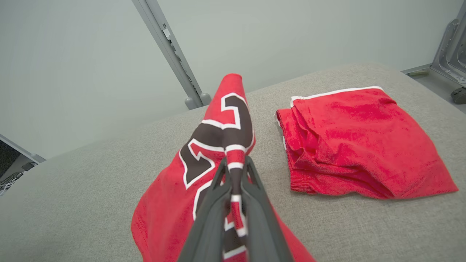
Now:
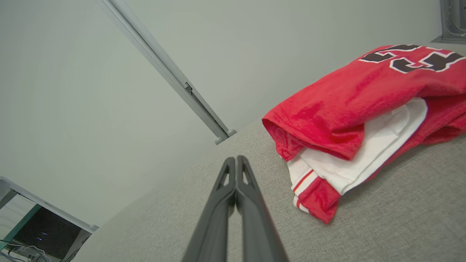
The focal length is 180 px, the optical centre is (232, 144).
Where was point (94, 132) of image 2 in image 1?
[41, 52]
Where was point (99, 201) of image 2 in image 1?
[43, 131]
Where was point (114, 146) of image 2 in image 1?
[65, 75]
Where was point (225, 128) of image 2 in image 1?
[198, 90]
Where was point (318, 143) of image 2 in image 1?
moved
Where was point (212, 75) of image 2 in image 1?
[197, 26]
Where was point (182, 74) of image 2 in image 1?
[162, 13]
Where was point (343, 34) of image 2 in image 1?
[347, 29]
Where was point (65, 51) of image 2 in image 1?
out of view
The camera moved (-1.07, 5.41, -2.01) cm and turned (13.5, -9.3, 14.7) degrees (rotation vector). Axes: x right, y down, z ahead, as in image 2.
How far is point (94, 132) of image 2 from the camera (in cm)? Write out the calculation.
Same point in image 1: (41, 52)
Lens distortion: too large to triangulate
Estimated depth ≈ 76.2 cm
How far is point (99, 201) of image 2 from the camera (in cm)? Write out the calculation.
Same point in image 1: (43, 131)
Lens distortion: too large to triangulate
Estimated depth ≈ 95.8 cm
